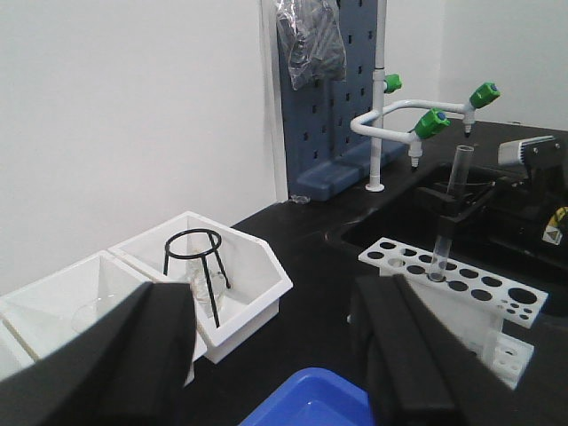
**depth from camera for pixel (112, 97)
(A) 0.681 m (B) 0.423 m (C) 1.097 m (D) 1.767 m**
A

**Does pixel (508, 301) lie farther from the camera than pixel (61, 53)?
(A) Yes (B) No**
B

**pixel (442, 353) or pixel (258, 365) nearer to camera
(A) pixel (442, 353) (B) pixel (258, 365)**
A

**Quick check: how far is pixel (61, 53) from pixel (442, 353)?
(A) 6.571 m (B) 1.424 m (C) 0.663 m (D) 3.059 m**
C

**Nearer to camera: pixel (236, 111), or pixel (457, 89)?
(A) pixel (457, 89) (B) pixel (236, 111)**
B

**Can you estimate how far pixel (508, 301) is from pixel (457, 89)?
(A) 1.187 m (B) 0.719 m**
A

